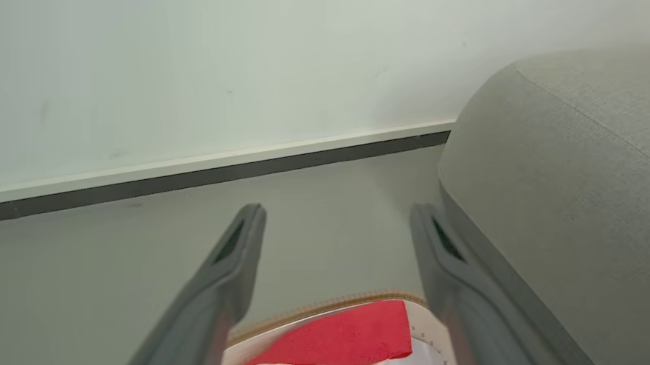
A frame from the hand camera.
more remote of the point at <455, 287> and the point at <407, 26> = point at <407, 26>
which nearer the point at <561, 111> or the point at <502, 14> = point at <561, 111>
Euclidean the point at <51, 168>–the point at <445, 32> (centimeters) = 75.9
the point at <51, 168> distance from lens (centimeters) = 59.6
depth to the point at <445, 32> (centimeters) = 70.8
